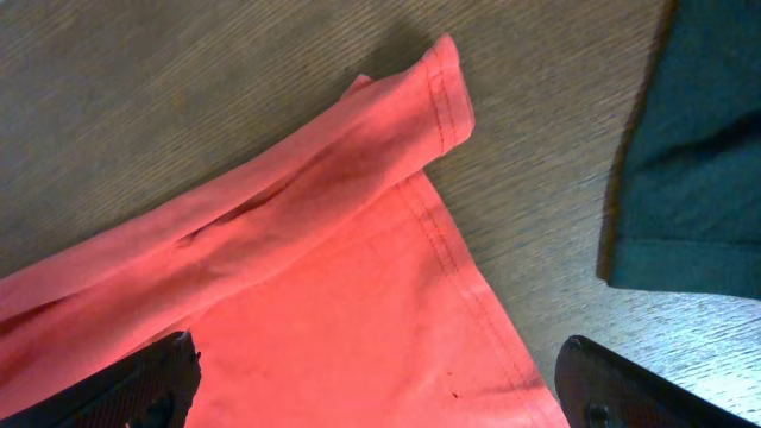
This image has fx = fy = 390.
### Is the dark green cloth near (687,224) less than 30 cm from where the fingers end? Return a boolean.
True

